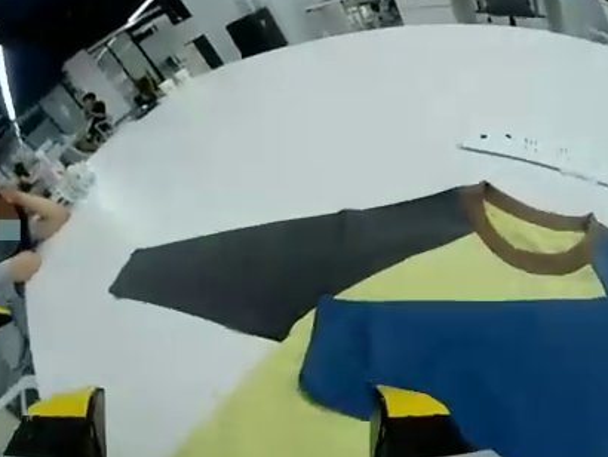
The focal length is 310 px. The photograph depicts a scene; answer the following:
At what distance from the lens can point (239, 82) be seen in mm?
905

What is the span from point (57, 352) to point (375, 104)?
635 mm

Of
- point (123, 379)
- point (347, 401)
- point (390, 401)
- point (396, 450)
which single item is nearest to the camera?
point (396, 450)

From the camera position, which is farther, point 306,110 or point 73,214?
point 73,214

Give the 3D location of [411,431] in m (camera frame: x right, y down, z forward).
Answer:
(0.035, 0.057, 0.074)

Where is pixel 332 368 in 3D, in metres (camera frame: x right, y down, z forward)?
(0.024, 0.098, 0.207)

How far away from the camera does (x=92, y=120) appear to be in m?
4.170

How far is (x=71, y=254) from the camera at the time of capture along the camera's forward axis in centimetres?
55.9

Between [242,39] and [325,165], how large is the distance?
253.1 cm

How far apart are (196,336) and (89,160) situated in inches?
56.63

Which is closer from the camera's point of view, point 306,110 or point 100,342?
point 100,342

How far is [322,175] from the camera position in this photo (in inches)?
15.14

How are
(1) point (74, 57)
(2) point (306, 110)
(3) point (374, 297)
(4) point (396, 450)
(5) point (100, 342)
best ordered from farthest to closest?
(1) point (74, 57) → (2) point (306, 110) → (5) point (100, 342) → (3) point (374, 297) → (4) point (396, 450)

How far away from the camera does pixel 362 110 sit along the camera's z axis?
0.465 meters

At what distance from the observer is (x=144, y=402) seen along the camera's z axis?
0.789ft

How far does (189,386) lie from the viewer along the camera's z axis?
0.241m

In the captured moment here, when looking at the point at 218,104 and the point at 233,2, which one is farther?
the point at 233,2

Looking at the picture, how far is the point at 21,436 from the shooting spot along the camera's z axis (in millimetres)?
46

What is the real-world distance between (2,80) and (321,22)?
15.117 feet

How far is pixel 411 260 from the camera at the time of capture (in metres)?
0.252

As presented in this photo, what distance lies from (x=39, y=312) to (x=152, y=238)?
331 millimetres

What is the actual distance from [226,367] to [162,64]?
5028mm

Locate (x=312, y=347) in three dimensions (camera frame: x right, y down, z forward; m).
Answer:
(0.008, 0.088, 0.223)
